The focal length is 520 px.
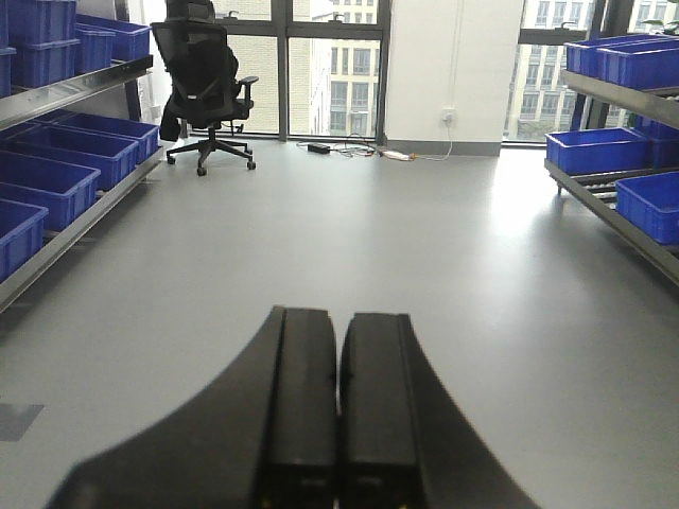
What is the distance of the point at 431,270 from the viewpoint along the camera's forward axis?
2.258 meters

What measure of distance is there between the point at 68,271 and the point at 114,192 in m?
0.481

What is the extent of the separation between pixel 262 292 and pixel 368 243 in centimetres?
67.0

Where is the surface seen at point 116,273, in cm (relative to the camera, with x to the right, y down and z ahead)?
(-87.2, 16.7, 216.7)

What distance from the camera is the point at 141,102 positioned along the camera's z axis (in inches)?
131.25

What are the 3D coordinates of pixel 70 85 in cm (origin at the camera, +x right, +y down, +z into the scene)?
(-99.3, -56.8, 203.7)

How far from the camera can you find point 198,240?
2.491 m

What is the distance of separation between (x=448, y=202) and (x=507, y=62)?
1.466 meters

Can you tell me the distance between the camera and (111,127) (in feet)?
9.907

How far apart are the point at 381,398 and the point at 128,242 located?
254.8cm

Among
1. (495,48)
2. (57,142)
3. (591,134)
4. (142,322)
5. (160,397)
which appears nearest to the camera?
(160,397)

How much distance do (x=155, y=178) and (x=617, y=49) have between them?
2.680m

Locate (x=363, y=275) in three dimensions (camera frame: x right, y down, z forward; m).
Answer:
(0.148, 0.180, 2.202)

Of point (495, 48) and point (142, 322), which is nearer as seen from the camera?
point (142, 322)

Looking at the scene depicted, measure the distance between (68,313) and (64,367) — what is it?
327 mm

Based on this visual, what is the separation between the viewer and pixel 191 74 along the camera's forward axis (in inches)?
132.35

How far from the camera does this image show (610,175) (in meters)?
2.887

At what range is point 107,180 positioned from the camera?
8.073 feet

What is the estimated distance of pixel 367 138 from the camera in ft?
14.179

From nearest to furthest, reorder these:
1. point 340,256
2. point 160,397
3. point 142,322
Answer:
point 160,397 < point 142,322 < point 340,256

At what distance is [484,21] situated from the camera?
379.7 cm

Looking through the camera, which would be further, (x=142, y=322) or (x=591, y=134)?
(x=591, y=134)

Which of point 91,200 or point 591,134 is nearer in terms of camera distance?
point 91,200
